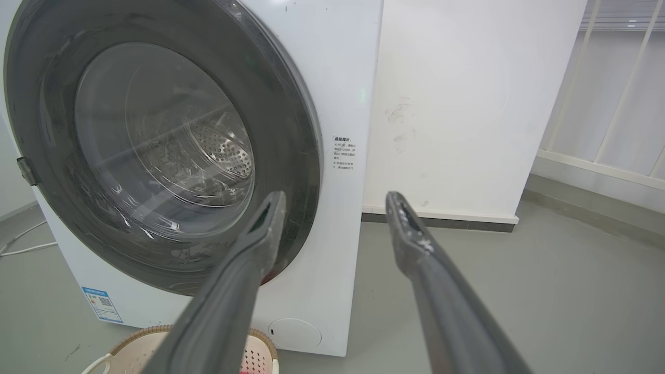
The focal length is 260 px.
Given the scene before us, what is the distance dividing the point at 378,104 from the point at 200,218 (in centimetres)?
68.9

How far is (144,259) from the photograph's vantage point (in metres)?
0.453

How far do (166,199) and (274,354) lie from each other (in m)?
0.349

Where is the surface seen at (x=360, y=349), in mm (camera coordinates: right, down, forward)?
(73, 402, 617)

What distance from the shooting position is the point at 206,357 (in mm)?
55

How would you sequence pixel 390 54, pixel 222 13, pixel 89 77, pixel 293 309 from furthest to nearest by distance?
1. pixel 390 54
2. pixel 293 309
3. pixel 89 77
4. pixel 222 13

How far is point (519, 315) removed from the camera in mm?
697

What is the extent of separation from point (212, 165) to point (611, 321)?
1099mm

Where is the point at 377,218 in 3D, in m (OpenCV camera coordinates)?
(0.209, 0.151, 1.126)

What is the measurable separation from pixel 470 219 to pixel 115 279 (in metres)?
1.163

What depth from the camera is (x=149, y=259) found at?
45.2 centimetres

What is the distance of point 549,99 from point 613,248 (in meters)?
0.680

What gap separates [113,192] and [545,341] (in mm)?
1027

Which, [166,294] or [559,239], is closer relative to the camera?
[166,294]

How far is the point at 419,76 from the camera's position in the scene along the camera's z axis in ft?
2.790

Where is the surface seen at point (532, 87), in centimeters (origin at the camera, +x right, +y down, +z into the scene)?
(65.0, -31.4, 80.2)

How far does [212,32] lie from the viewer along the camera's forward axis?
0.907 feet

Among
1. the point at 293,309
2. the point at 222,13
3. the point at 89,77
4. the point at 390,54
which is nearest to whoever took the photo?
the point at 222,13

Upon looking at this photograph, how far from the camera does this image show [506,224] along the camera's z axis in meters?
1.032

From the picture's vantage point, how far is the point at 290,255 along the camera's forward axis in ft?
1.233

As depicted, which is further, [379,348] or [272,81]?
[379,348]

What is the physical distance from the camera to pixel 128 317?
1.987 feet

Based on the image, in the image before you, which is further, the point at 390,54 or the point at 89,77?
the point at 390,54
